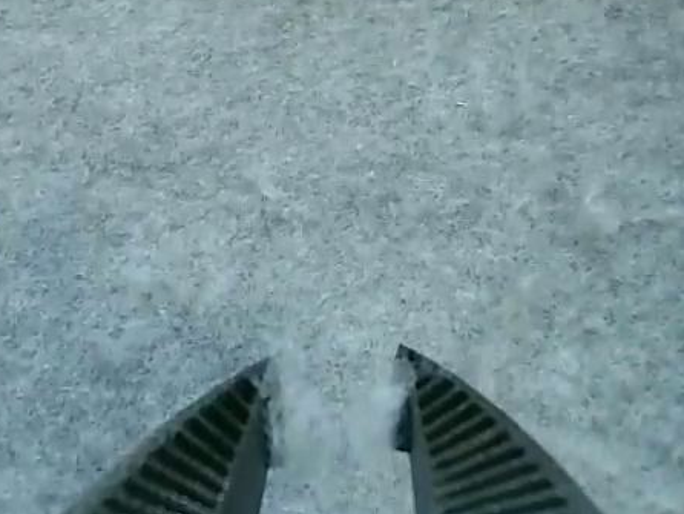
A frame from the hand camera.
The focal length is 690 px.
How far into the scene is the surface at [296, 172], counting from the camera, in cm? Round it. Roughly 21 cm from the viewpoint.
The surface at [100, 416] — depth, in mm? Estimated at 182 mm.
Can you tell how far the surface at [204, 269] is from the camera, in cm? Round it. Looks like 20 cm.
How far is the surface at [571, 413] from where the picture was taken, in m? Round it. Around 0.17 m.
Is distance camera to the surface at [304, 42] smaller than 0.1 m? no
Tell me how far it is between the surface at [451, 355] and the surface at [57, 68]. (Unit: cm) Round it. Roughly 17 cm.
